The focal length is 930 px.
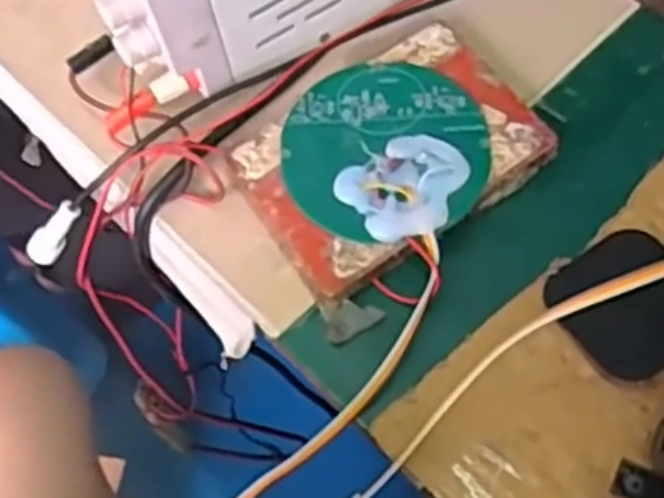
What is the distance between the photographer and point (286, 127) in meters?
0.396

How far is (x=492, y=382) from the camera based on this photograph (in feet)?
1.168

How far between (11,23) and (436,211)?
0.773ft

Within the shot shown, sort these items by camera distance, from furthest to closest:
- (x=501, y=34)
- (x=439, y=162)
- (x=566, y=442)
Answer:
(x=501, y=34) > (x=439, y=162) > (x=566, y=442)

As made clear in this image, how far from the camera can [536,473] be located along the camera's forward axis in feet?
1.127

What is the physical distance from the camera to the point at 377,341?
37.5 centimetres

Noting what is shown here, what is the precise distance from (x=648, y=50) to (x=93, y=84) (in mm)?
255

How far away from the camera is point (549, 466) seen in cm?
34.3

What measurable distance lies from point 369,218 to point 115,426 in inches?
21.75

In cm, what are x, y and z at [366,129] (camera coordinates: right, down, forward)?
(1.5, -5.1, 39.3)

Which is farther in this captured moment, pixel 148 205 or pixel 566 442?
pixel 148 205

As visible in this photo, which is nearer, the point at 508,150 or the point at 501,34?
the point at 508,150

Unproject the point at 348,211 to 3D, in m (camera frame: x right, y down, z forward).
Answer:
(0.007, -0.015, 0.378)

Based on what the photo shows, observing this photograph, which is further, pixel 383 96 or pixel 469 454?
pixel 383 96

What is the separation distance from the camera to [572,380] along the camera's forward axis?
356 millimetres

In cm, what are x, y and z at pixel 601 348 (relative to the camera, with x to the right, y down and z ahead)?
(10.5, 3.9, 35.9)

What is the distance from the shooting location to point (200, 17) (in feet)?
1.209

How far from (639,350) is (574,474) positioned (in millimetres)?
54

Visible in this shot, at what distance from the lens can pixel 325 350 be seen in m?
0.377

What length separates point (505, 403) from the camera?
35.3 cm

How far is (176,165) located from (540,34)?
0.236m

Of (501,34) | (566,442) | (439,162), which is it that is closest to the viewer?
(566,442)
